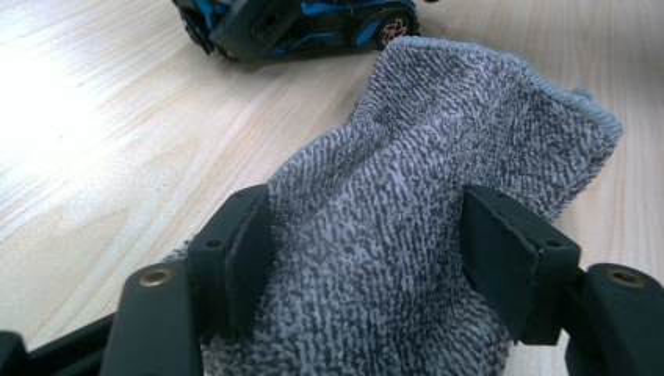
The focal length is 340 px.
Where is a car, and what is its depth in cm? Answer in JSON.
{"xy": [254, 30], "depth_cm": 15.5}
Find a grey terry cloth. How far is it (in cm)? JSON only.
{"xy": [371, 309], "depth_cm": 7.8}
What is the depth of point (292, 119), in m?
0.16
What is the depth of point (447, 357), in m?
0.09
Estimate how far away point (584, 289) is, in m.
0.06
